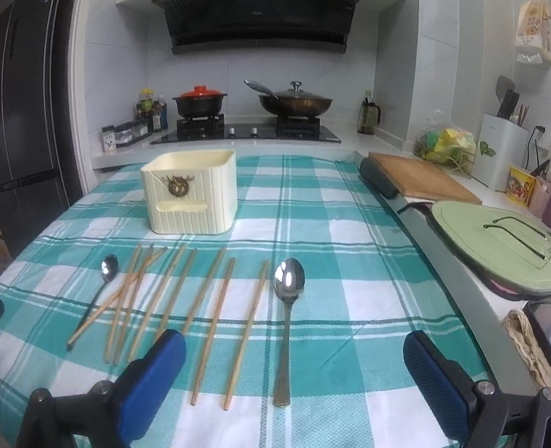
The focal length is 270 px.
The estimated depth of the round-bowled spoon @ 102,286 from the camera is 12.9 inches.
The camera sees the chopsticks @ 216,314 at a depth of 11.6 inches.
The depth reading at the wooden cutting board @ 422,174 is 22.8 inches.
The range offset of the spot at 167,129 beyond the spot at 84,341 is 41.6 inches.
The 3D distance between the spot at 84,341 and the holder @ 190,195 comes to 10.9 inches.
